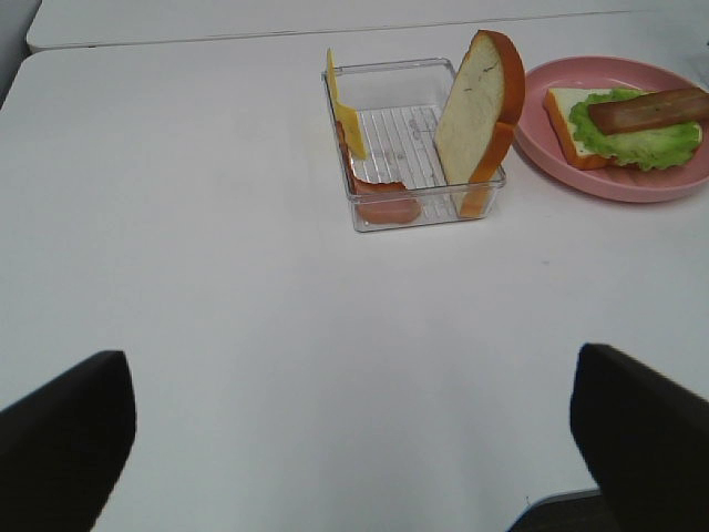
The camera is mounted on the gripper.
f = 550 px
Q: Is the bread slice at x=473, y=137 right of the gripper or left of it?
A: right
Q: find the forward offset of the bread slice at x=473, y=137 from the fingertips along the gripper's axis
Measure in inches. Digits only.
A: 14.0
